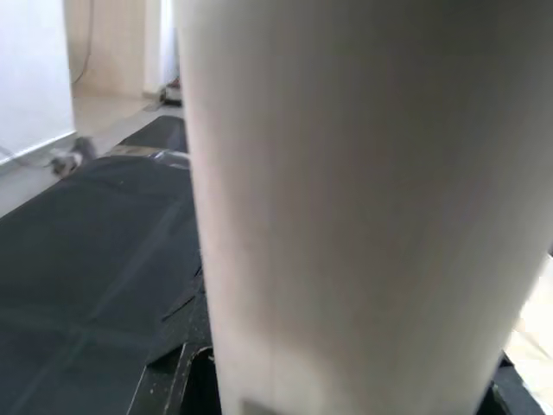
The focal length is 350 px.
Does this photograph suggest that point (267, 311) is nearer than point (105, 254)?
Yes

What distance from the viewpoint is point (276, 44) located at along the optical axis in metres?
0.040

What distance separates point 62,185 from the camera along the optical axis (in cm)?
43.7

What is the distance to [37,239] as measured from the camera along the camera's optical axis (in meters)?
0.345

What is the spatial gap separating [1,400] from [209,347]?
0.237m

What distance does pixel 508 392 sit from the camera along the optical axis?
0.062 metres

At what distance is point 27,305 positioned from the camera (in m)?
0.276

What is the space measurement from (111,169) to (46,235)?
170 millimetres

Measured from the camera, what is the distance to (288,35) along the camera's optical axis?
3.9 centimetres

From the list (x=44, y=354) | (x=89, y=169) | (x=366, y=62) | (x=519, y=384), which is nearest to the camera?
(x=366, y=62)

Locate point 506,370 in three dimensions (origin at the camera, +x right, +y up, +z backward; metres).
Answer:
(0.044, -0.031, -0.066)

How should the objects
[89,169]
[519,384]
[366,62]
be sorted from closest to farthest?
[366,62] → [519,384] → [89,169]

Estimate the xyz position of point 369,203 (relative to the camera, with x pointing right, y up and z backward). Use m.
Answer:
(0.012, 0.000, -0.045)

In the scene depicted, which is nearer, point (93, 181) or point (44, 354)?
point (44, 354)

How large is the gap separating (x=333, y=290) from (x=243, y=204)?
18mm

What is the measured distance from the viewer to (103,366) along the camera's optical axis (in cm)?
24.6

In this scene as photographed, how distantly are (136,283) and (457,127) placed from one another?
32.7cm

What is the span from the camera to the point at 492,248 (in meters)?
0.049

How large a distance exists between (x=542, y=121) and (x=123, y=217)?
419 millimetres

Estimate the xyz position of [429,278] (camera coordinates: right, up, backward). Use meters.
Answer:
(0.022, -0.010, -0.049)

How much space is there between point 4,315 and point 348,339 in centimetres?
31.2

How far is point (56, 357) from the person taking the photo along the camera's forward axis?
0.245 m

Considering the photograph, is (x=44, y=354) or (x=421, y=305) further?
(x=44, y=354)
